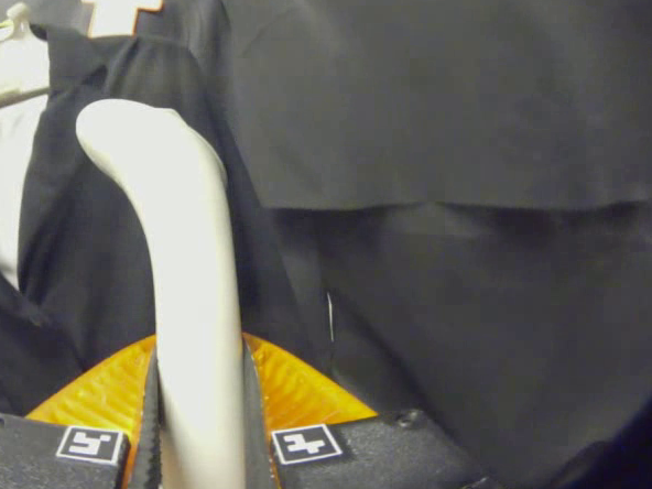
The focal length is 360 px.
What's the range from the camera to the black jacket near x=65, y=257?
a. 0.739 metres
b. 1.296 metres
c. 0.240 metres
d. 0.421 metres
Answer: c
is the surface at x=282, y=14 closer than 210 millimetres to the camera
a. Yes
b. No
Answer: b
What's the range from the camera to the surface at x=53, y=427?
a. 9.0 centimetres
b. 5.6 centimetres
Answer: b
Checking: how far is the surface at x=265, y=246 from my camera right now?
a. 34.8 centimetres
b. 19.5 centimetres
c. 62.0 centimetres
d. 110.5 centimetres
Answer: a
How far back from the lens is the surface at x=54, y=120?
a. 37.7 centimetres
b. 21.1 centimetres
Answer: b
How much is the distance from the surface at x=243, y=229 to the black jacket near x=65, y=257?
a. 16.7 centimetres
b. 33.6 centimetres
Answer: a
